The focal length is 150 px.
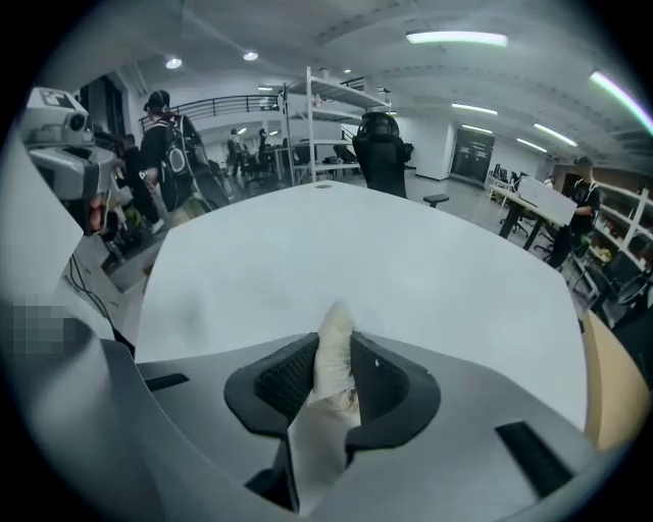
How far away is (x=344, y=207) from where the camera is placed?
13.62 inches

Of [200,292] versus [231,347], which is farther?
[200,292]

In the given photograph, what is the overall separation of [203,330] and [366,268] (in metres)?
0.192

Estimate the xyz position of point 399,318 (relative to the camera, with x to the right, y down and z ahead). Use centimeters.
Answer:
(6.0, 5.5, 13.1)

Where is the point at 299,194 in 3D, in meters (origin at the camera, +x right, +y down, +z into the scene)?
(-0.107, -0.203, 0.452)

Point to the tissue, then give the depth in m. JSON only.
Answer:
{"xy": [332, 351], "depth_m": 0.102}

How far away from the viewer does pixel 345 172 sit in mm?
3690

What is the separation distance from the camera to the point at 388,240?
234 millimetres

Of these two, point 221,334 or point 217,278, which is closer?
point 221,334

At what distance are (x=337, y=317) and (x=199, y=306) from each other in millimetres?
159

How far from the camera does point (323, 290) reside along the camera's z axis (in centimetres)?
16.1

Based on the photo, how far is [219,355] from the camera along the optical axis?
0.336ft

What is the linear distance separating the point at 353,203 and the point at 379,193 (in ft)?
0.424

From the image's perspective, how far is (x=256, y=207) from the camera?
1.244ft

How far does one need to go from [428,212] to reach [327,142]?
2195 millimetres

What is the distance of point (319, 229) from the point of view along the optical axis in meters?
0.264

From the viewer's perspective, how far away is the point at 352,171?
12.310ft
